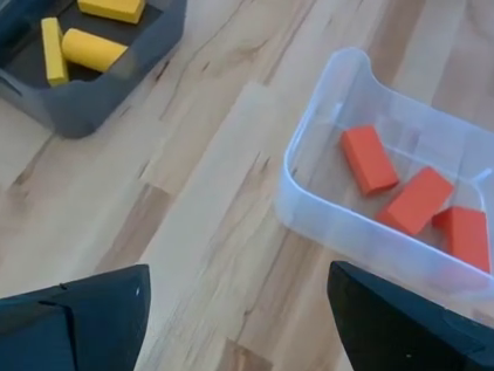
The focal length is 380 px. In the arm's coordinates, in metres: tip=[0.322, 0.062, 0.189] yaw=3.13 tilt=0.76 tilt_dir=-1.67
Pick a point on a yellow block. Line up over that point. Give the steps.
Yellow block: pixel (93, 52)
Going straight down, the gripper lands at: (200, 340)
Error right in the picture ≈ -0.101 m
Error up in the picture ≈ 0.250 m
Picture right, in the arm's axes = (cos(yaw), sin(yaw)) = (cos(3.13), sin(3.13)) = (-1.000, 0.012)
Picture up, in the arm's axes = (-sin(yaw), cos(yaw)) = (-0.012, -1.000)
Move = error right * picture right + error up * picture up = -0.101 * (-1.000, 0.012) + 0.250 * (-0.012, -1.000) = (0.098, -0.251) m
New position = tip + move = (0.322, 0.062) + (0.098, -0.251) = (0.420, -0.189) m
Length of the move = sqrt(0.098^2 + (-0.251)^2) = 0.269 m
Already lined up (within 0.02 m)? 0.269 >= 0.02, so no
